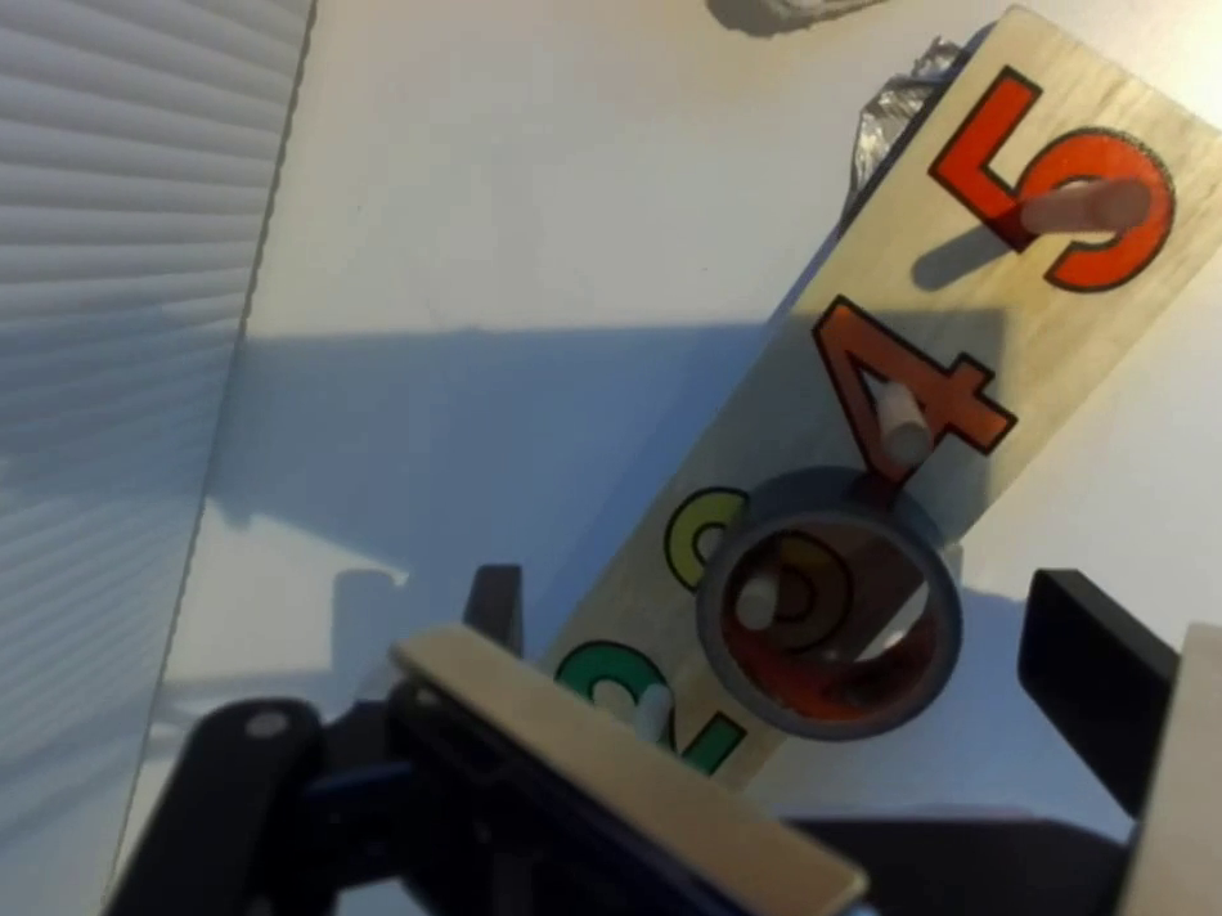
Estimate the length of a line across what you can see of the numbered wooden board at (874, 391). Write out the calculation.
Physical span ≈ 5.3 cm
Edges: (784, 319), (1000, 492)
Span in pixels = √((1000 − 784)² + (492 − 319)²) = 277 px
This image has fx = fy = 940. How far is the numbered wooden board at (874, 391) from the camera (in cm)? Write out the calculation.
Depth = focal length × physical span ÷ span in pixels = 940 × 5.3 ÷ 277 = 18.0 cm
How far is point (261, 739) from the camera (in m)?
0.098
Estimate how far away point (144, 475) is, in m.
0.212
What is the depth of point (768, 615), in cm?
18.4
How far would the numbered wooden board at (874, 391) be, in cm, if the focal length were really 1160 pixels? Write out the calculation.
Depth = focal length × physical span ÷ span in pixels = 1160 × 5.3 ÷ 277 = 22.2 cm
